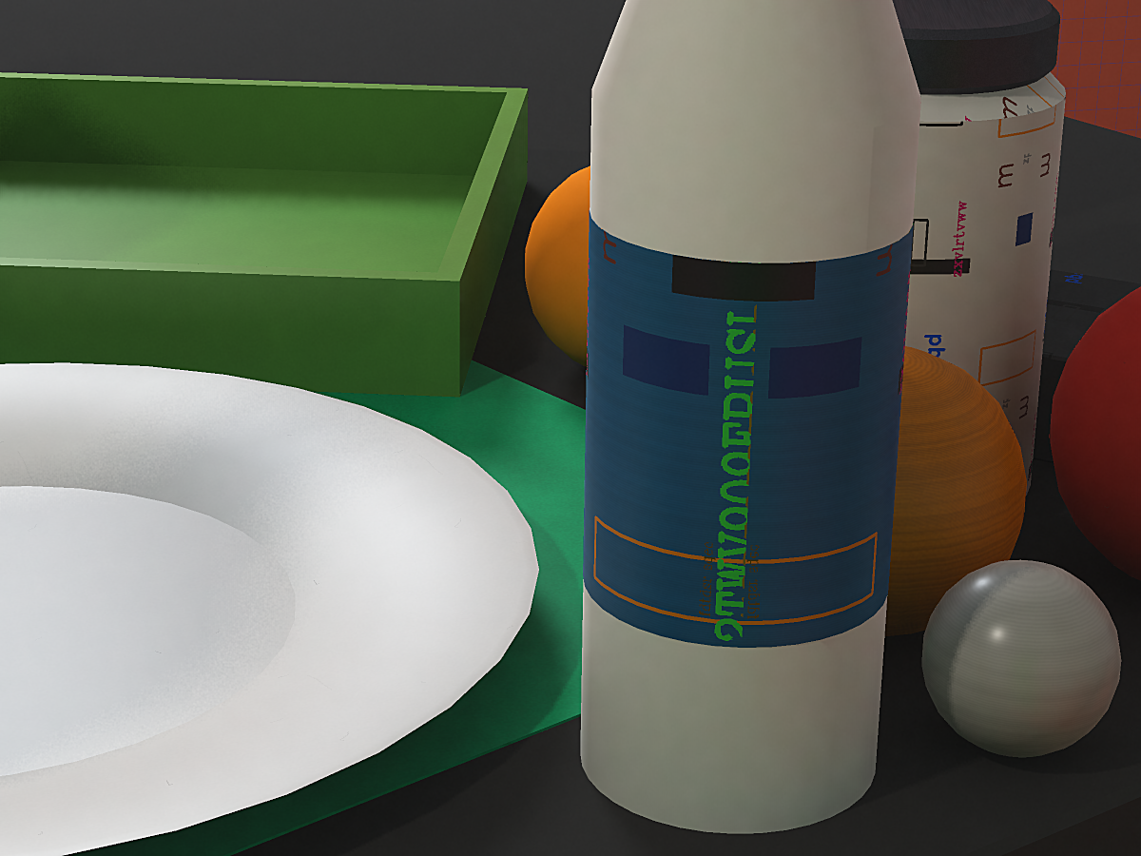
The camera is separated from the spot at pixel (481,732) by 50.3 cm.
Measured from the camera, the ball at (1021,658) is 47.6 cm away.
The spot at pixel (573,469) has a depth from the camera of 63.4 cm.
